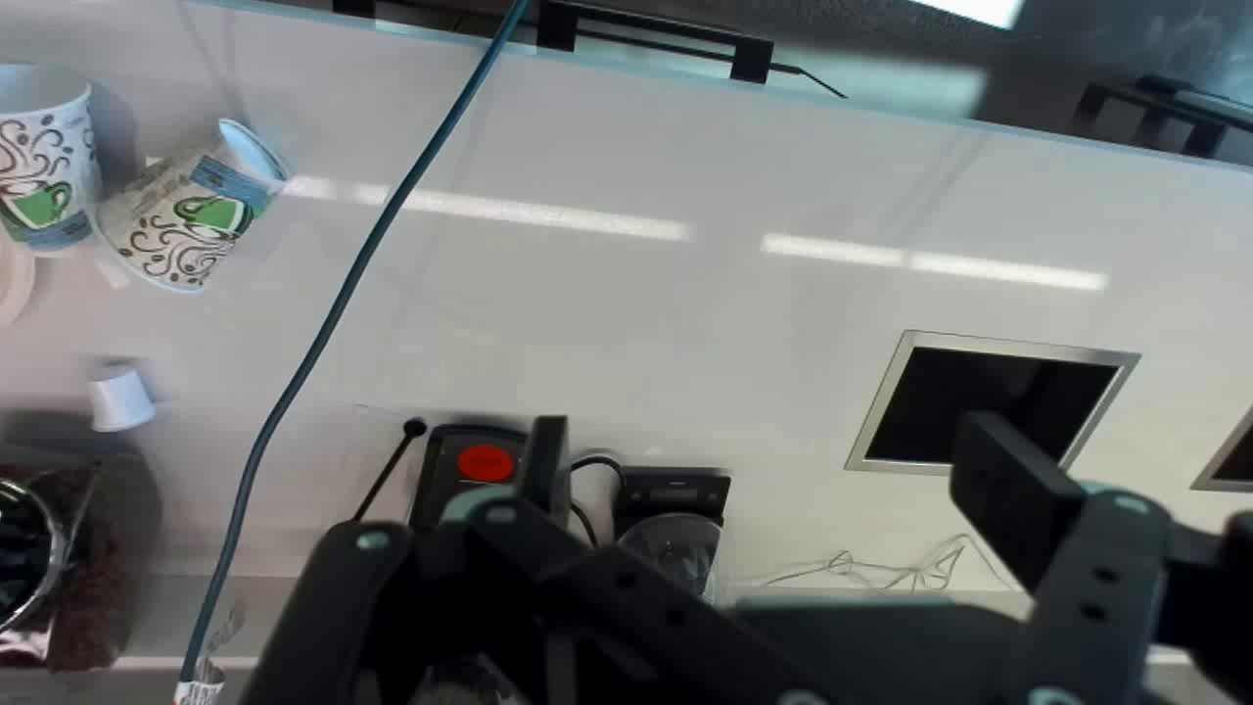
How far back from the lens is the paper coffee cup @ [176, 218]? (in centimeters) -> 50.8 cm
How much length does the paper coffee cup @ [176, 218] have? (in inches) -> 5.2 in
